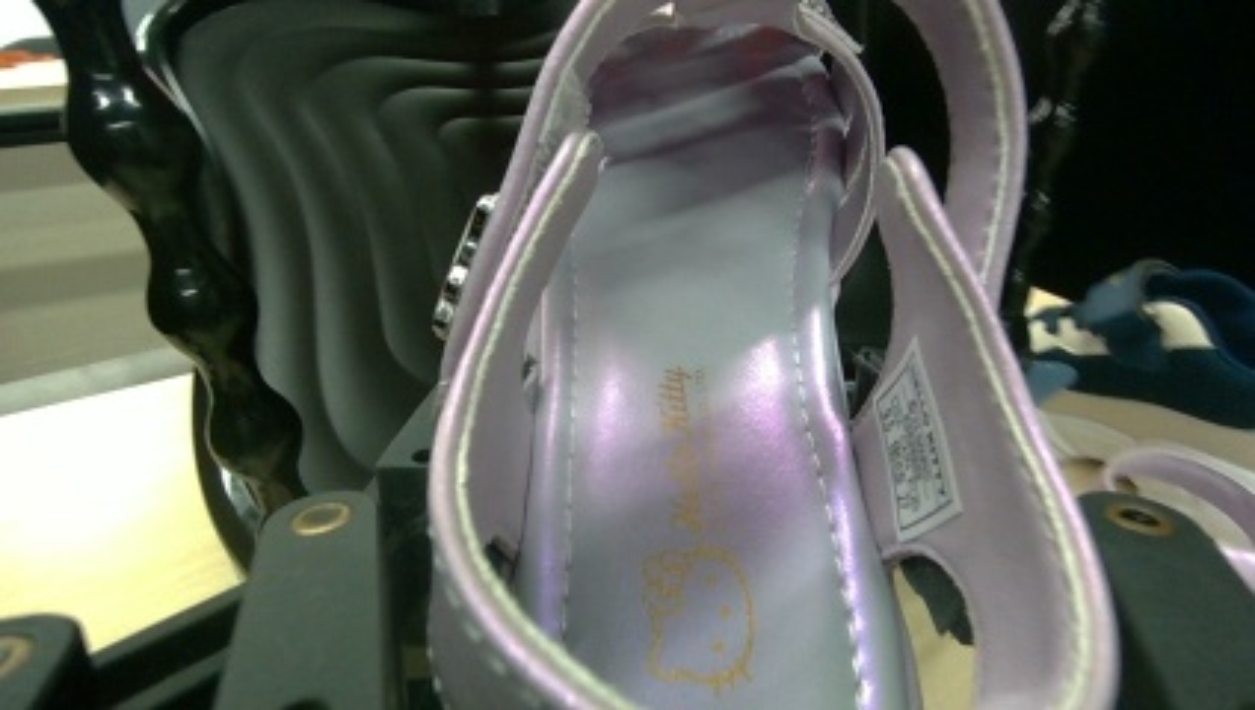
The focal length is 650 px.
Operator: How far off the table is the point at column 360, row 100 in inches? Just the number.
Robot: 6.9
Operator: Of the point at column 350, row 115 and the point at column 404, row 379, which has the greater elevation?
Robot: point at column 350, row 115
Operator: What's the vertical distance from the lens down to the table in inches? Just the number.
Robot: 8.8
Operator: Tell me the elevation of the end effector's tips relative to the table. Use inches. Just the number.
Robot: 6.1
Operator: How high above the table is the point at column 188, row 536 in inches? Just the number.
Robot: 0.0
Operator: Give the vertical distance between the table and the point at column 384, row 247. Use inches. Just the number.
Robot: 5.5
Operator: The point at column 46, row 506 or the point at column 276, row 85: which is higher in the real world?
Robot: point at column 276, row 85
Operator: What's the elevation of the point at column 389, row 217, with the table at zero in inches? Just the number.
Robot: 5.7
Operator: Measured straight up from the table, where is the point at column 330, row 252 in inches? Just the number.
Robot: 5.5
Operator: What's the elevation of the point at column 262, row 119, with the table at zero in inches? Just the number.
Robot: 6.8
